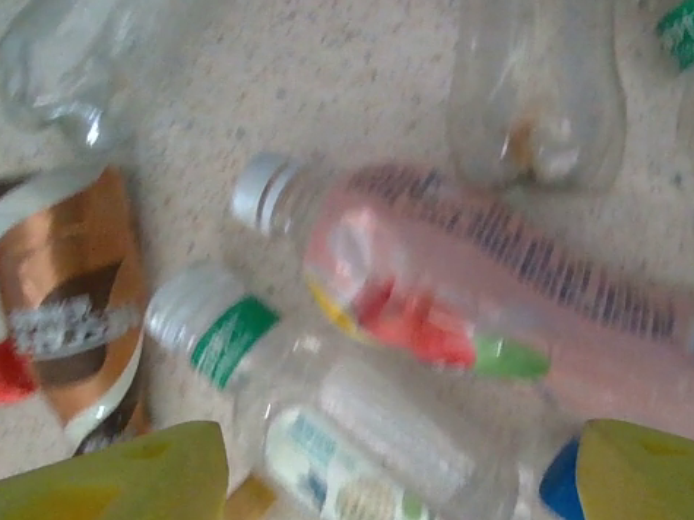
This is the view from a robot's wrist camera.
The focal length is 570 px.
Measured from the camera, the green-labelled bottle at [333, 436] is 208 mm away.
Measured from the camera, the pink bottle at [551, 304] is 175 mm away.
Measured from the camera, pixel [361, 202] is 189 mm away.
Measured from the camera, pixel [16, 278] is 243 mm away.
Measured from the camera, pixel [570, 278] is 181 mm away.
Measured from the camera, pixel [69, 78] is 235 mm away.
